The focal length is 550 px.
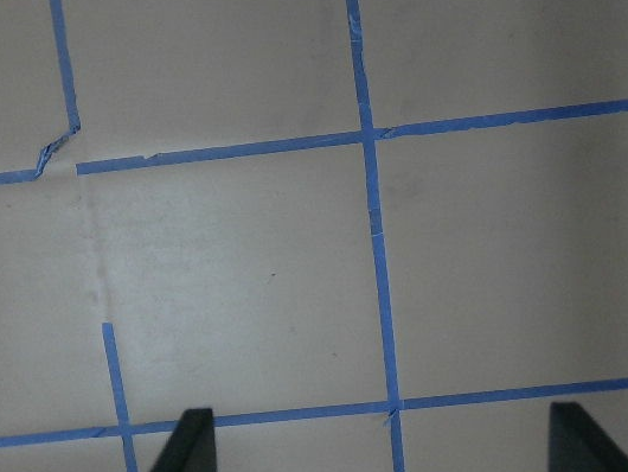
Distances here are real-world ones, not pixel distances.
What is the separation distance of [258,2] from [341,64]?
0.275 feet

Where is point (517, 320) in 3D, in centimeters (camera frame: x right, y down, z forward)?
(17.7, 7.4, 47.7)

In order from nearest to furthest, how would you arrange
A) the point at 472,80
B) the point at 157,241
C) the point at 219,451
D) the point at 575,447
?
the point at 575,447 < the point at 472,80 < the point at 157,241 < the point at 219,451

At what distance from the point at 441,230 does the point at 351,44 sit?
173 millimetres

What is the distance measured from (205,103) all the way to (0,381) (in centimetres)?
31.8

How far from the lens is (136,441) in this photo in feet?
1.71

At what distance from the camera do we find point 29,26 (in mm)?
464

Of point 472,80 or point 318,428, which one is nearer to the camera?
point 472,80

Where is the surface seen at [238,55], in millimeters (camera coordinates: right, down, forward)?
(-62, -150, 456)

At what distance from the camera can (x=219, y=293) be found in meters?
0.49

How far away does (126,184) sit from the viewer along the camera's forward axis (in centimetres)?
47.9

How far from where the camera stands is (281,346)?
49.6 centimetres

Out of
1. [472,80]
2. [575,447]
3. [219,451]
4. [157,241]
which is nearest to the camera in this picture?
[575,447]

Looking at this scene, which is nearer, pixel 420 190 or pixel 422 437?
pixel 420 190

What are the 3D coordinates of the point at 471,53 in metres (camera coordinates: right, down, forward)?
(0.128, -0.149, 0.442)

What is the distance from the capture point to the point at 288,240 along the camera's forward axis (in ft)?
1.57

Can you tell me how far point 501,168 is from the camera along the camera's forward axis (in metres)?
0.46

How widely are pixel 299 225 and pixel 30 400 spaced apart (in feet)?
0.98

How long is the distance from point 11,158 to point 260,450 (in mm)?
339

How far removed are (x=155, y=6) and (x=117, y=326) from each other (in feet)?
0.91

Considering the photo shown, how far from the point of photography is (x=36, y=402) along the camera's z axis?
1.711 ft

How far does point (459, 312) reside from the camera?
1.572 ft

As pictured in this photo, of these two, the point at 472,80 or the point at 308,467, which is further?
the point at 308,467
